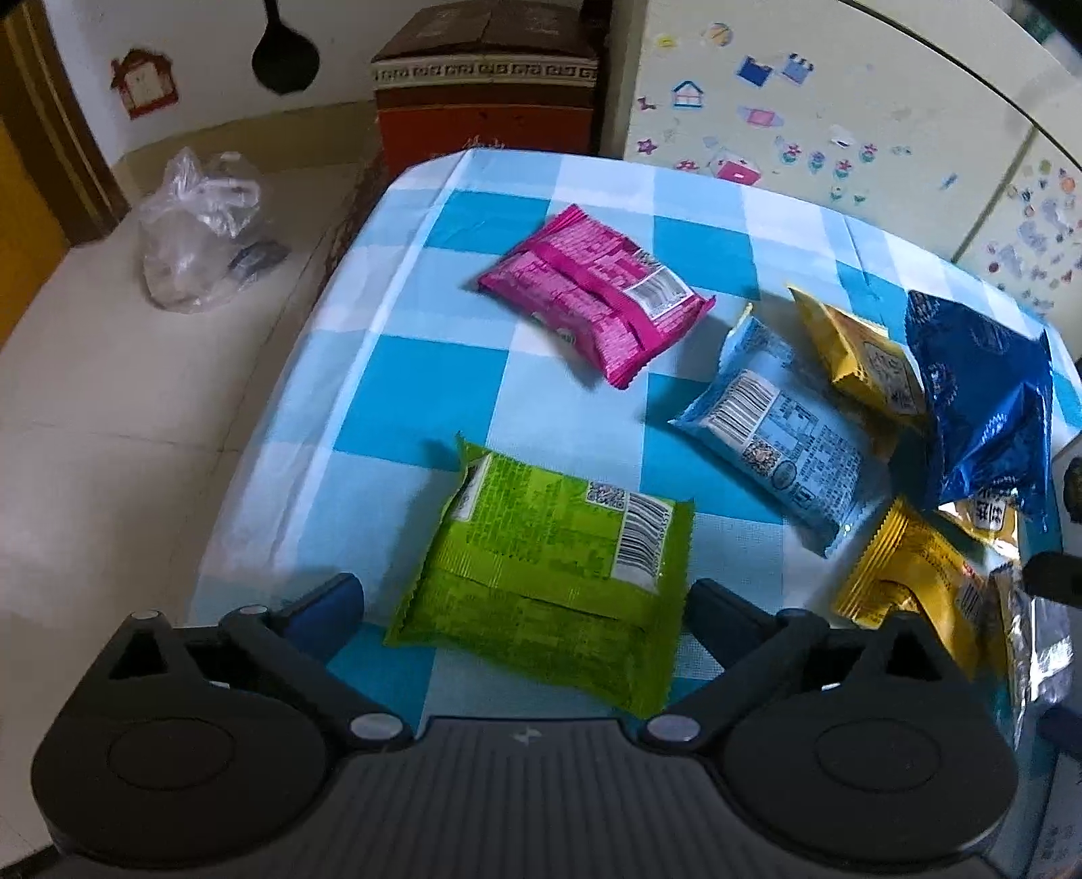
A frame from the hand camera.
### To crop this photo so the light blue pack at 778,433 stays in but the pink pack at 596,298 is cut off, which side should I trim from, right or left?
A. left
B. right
A

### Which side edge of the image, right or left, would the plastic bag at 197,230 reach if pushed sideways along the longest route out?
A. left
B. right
B

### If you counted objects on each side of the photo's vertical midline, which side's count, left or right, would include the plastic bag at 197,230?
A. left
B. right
A

